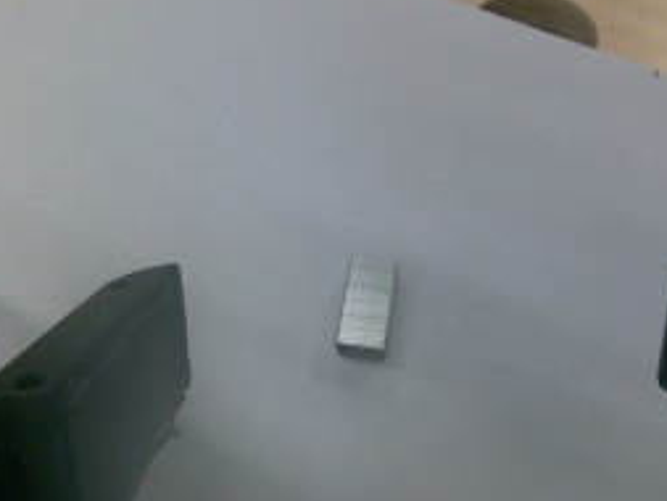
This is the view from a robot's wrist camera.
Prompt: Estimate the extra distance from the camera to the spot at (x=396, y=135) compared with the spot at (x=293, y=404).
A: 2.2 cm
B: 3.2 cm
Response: B

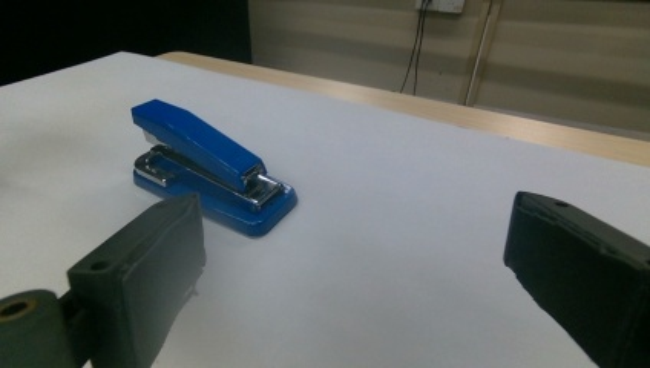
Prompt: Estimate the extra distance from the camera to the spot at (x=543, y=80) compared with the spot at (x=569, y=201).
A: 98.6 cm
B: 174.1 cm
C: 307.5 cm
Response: A

